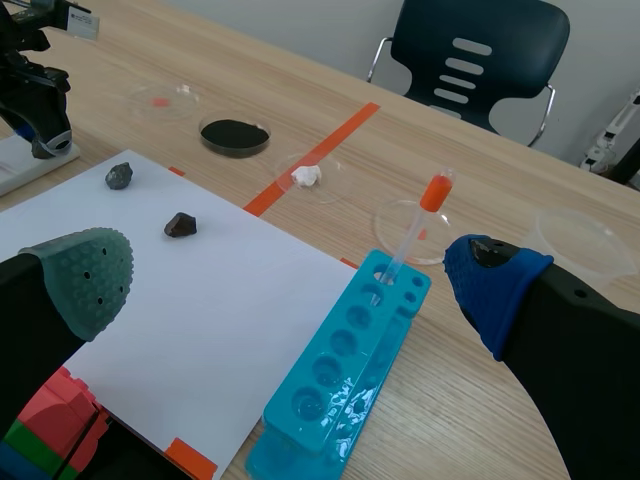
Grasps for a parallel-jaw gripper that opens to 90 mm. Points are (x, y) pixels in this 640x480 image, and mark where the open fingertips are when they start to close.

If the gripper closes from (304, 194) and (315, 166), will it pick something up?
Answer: Yes

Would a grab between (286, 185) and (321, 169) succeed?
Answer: Yes

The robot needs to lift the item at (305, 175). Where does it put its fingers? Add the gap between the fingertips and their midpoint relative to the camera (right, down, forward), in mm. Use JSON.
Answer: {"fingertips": [[301, 161], [309, 199]], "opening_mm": 69, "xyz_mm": [-24, -67, 452]}

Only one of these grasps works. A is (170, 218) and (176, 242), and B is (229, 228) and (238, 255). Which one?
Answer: A

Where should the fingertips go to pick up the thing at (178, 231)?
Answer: [[169, 211], [195, 247]]

